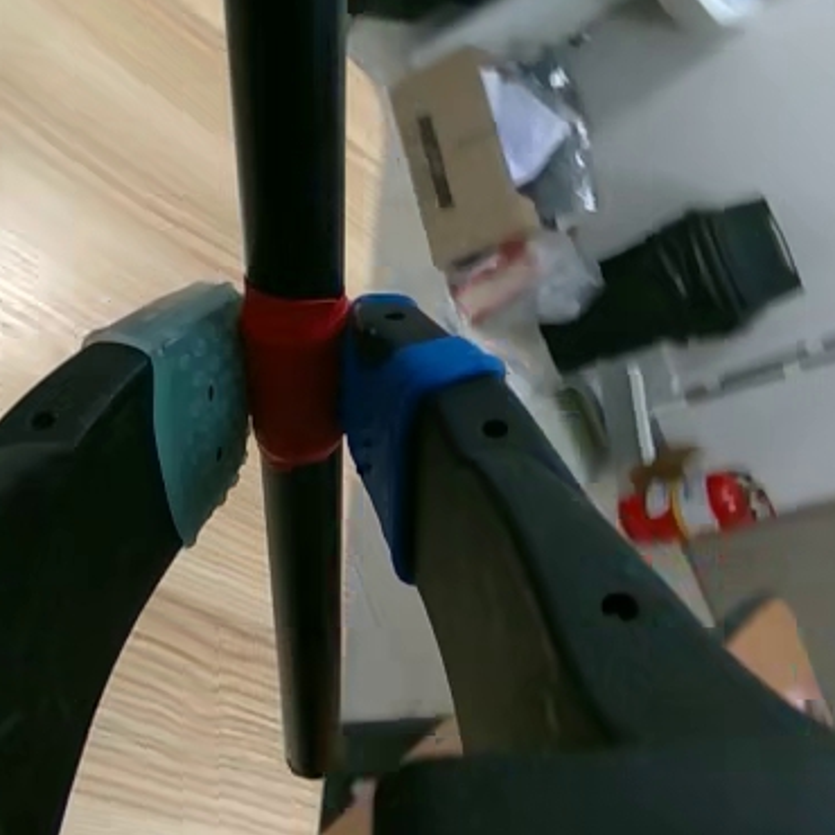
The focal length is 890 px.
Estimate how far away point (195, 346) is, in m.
0.104
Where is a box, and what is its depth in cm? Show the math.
Location: (470, 206)
Opposite edges: (432, 65), (487, 247)
Apparent span = sqrt((487 - 432)^2 + (247 - 65)^2) = 190 px
True span ≈ 47.9 cm
Depth = focal length * true span / apparent span = 890 * 47.9 / 190 = 224.4 cm
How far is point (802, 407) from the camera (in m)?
2.305
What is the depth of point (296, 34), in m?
0.089
